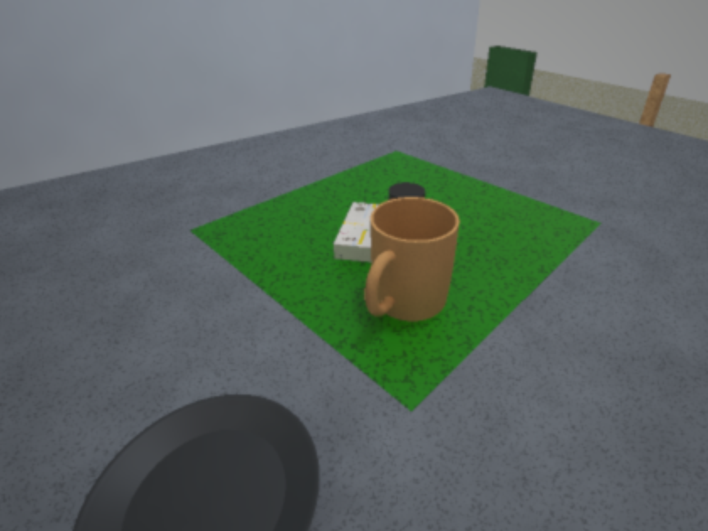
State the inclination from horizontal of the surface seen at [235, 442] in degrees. 0
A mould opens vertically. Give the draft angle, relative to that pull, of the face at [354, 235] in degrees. 90
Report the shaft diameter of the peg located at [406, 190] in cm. 4
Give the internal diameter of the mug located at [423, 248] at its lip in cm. 7
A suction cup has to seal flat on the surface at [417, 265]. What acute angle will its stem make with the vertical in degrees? 89
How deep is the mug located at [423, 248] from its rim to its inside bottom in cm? 8
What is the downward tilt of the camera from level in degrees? 37
